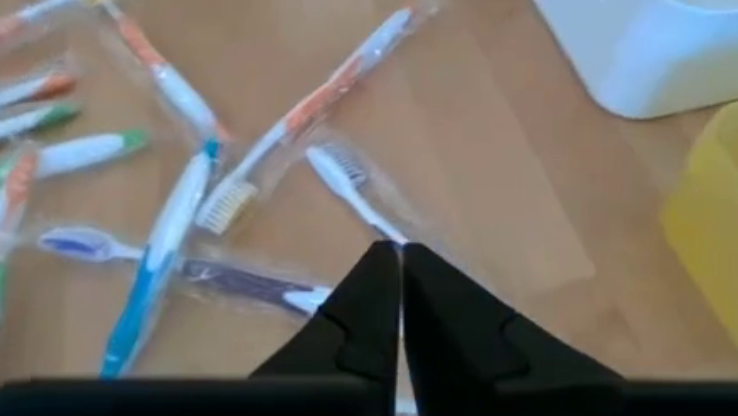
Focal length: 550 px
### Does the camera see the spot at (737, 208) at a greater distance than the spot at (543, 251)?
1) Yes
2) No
2

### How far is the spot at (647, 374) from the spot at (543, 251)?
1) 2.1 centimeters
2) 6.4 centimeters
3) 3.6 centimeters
2

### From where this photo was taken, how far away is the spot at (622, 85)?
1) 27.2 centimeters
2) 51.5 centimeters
1

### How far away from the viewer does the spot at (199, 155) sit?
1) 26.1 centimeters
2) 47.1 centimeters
1

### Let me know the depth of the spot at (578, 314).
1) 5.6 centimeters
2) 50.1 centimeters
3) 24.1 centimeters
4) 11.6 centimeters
3

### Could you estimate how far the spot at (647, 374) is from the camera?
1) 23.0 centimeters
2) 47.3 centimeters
1

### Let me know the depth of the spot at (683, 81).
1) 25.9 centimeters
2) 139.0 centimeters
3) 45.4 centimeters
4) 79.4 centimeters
1

